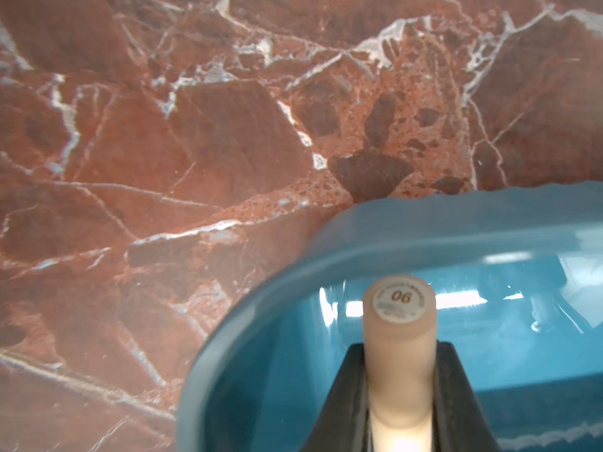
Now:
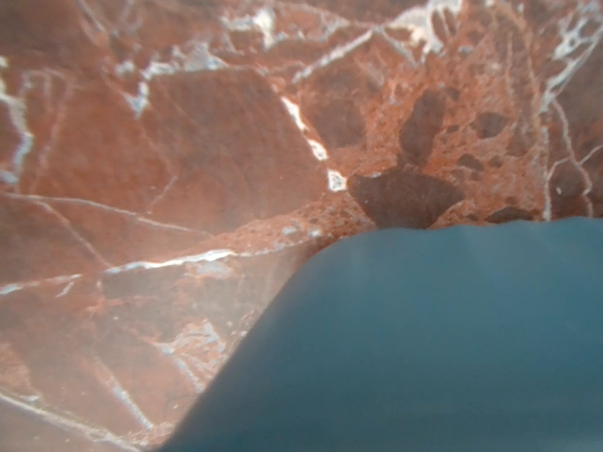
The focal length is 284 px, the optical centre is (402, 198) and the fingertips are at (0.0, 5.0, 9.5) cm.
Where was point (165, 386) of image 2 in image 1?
[178, 343]
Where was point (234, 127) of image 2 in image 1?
[241, 123]
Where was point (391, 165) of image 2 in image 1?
[360, 148]
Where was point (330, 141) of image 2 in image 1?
[314, 132]
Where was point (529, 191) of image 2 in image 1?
[459, 164]
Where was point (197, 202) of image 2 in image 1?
[211, 182]
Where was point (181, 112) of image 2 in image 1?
[200, 113]
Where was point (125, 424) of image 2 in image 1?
[140, 383]
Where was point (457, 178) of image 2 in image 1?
[407, 156]
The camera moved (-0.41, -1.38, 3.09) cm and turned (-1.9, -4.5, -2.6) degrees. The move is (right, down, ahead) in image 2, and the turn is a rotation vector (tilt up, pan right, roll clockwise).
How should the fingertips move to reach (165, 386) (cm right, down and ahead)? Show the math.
Match in image 1: (178, 343)
Lens distortion: small
Corrected for the turn = (178, 343) rotated by (1.9, 4.5, 2.6) degrees = (210, 315)
Parallax in y = 315 − 386 = -71 px
Pixels from centre = 315 − 198 = 117 px
Depth = (focal length × move down − pixels from centre × move ahead) / parallax = (284 × (-1.38) − 117 × 3.09) / (-71) = (-391.92 − 361.53) / (-71) = -753.45 / (-71) = 10.6 cm
Right of the camera ≈ -8.9 cm
Down from the camera ≈ 6.6 cm
Offset = (right, down, depth) − fingertips = (-8.9, 6.6, 10.6) − (0.0, 5.0, 9.5) = (-8.9, 1.6, 1.1) cm
If I closed now, would that point be between the fingertips? no
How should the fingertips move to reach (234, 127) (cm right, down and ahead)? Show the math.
Match in image 1: (241, 123)
Lens distortion: small
Corrected for the turn = (241, 123) rotated by (1.9, 4.5, 2.6) degrees = (272, 109)
Parallax in x = 272 − 234 = 38 px
Pixels from centre = 272 − 402 = -130 px
Depth = (focal length × move right − pixels from centre × move ahead) / parallax = (284 × (-0.41) − (-130) × 3.09) / 38 = (-116.44 − (-401.7)) / 38 = 285.26 / 38 = 7.5 cm
Right of the camera = (x − centre x) × depth / focal length = (234 − 402) × 7.5 / 284 = -4.4 cm
Down from the camera = (y − centre y) × depth / focal length = (127 − 198) × 7.5 / 284 = -1.9 cm
Offset = (right, down, depth) − fingertips = (-4.4, -1.9, 7.5) − (0.0, 5.0, 9.5) = (-4.4, -6.9, -2.0) cm
If I closed now, would that point be between the fingertips? no
